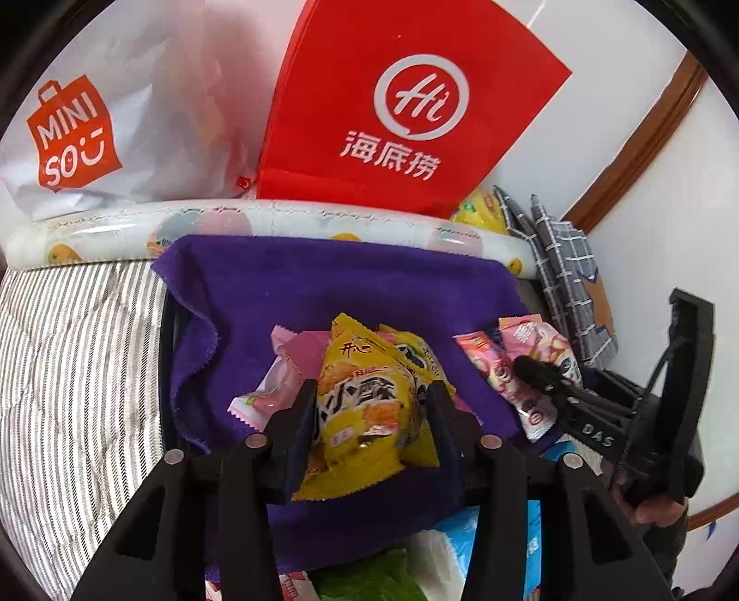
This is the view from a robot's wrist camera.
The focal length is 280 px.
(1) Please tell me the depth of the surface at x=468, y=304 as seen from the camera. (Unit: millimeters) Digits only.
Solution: 291
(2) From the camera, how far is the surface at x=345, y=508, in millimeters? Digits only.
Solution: 141
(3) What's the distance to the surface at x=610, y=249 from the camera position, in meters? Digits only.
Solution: 0.494
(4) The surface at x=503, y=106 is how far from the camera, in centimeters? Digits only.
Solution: 19.1
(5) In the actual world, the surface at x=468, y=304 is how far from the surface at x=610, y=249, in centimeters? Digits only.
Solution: 52.5
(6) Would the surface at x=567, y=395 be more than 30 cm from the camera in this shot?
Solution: no
